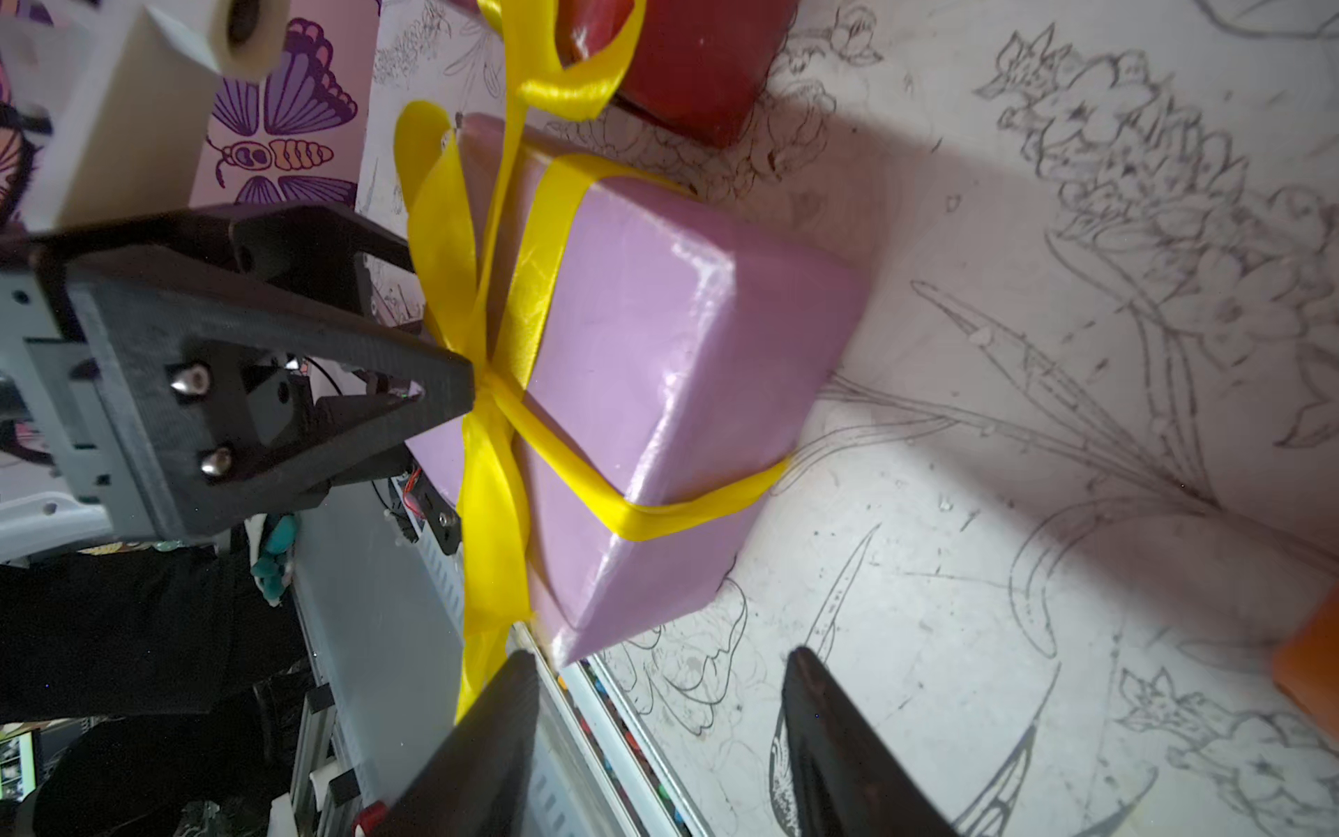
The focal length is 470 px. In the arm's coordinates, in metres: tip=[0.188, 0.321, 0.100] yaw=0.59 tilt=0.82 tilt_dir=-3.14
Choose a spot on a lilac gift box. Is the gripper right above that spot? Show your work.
Lilac gift box: pixel (704, 318)
Where the gripper would land: (837, 557)
Error right in the image ≈ -0.002 m
Error up in the image ≈ 0.069 m
Image right, in the arm's axes = (cos(yaw), sin(yaw)) = (cos(0.59), sin(0.59)) = (0.831, 0.556)
Image up, in the arm's axes = (-sin(yaw), cos(yaw)) = (-0.556, 0.831)
Move = error right × image right + error up × image up = -0.002 × (0.831, 0.556) + 0.069 × (-0.556, 0.831) = (-0.040, 0.056) m
Target = tip + move = (0.188, 0.321) + (-0.040, 0.056) = (0.148, 0.377) m
Distance to move = √((-0.040)² + 0.056²) = 0.069 m
Lined up (within 0.02 m)? 0.069 ≥ 0.02, so no
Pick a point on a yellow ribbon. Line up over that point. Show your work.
Yellow ribbon: pixel (574, 91)
Where the gripper would land: (837, 557)
Error right in the image ≈ -0.036 m
Error up in the image ≈ 0.123 m
Image right, in the arm's axes = (cos(yaw), sin(yaw)) = (cos(0.59), sin(0.59)) = (0.831, 0.556)
Image up, in the arm's axes = (-sin(yaw), cos(yaw)) = (-0.556, 0.831)
Move = error right × image right + error up × image up = -0.036 × (0.831, 0.556) + 0.123 × (-0.556, 0.831) = (-0.098, 0.082) m
Target = tip + move = (0.188, 0.321) + (-0.098, 0.082) = (0.090, 0.403) m
Distance to move = √((-0.098)² + 0.082²) = 0.128 m
Already lined up (within 0.02 m)? 0.128 ≥ 0.02, so no
